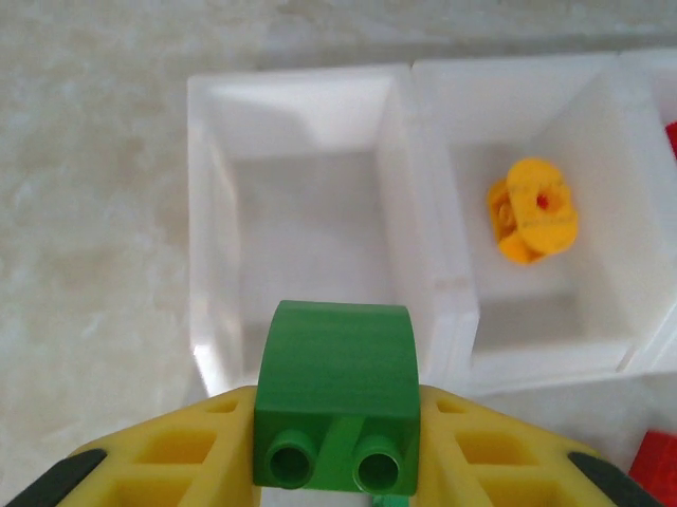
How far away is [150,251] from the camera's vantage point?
0.273m

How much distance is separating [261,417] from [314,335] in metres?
0.022

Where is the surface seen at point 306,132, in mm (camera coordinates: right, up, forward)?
(-16, 79, 264)

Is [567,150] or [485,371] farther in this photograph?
[567,150]

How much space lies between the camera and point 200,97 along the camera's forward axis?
21.5cm

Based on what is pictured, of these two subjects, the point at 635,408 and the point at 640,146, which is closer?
the point at 640,146

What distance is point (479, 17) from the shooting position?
33.6 centimetres

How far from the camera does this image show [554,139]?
0.912 feet

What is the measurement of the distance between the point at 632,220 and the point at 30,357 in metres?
0.359

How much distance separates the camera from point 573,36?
0.336 metres

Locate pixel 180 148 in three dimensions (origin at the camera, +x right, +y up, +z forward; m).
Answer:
(-0.107, 0.077, 0.293)

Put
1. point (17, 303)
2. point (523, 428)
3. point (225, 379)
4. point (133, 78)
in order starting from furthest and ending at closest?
point (133, 78)
point (17, 303)
point (225, 379)
point (523, 428)

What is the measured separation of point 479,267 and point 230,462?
0.247 meters

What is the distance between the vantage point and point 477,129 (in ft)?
0.916

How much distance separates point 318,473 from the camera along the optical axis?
80mm

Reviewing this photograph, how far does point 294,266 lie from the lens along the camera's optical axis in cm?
27.4

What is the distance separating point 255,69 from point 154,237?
14.6 centimetres

